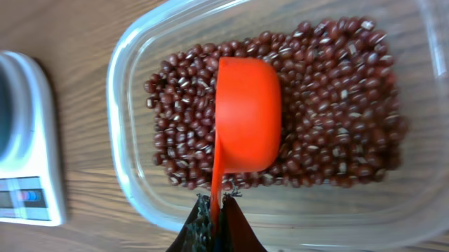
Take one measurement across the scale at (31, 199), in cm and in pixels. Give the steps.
Actual span ~ 20.3 cm
Edges: (32, 60), (32, 224)
Apparent span = 224 - 60 = 164 px
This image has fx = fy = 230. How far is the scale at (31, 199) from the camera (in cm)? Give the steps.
Depth = focal length * actual span / apparent span = 230 * 20.3 / 164 = 28.5 cm
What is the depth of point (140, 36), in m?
0.213
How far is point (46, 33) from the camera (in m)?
0.287
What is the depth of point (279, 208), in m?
0.163
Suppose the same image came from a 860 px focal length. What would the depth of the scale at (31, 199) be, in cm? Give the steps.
Depth = focal length * actual span / apparent span = 860 * 20.3 / 164 = 106.5 cm
